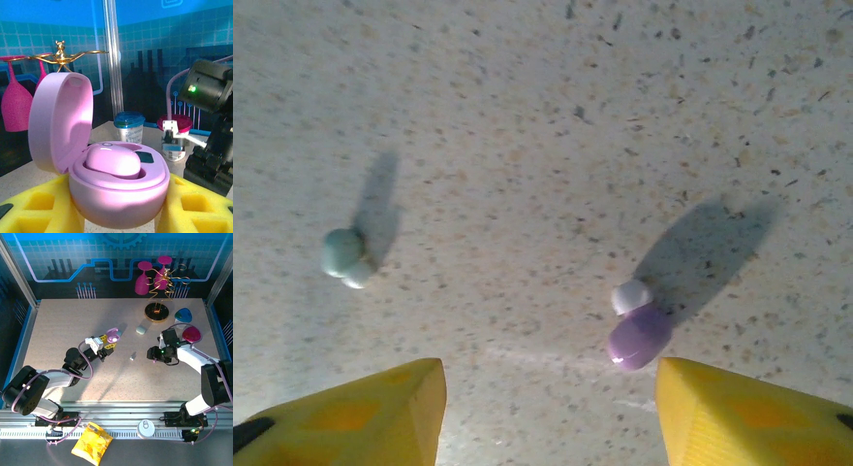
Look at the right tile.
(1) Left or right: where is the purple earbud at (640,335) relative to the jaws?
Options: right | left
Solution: right
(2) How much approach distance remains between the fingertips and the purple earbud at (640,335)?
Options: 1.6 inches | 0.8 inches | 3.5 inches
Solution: 0.8 inches
